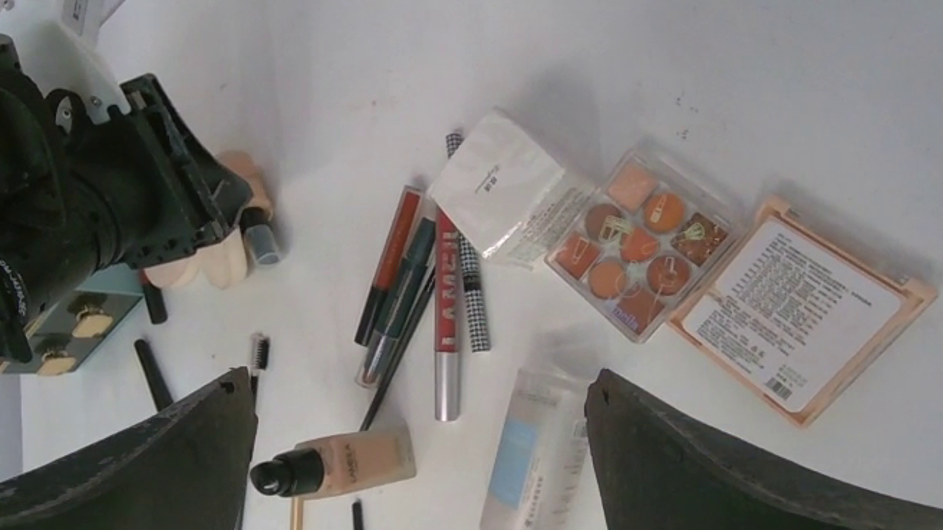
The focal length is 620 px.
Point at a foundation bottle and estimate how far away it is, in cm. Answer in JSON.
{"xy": [335, 466], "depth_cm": 32.6}
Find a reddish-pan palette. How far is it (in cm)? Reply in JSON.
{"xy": [648, 237], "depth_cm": 28.8}
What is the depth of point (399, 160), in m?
0.396
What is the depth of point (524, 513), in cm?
28.6
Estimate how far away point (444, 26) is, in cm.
38.1
